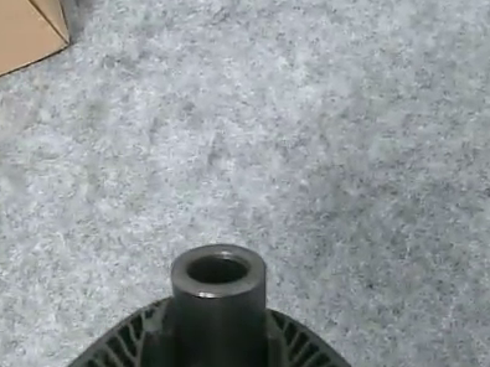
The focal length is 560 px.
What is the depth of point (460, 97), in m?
0.23
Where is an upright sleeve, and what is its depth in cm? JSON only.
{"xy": [218, 365], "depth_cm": 12.0}
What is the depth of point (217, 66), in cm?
24.7
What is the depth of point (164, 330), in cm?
12.1
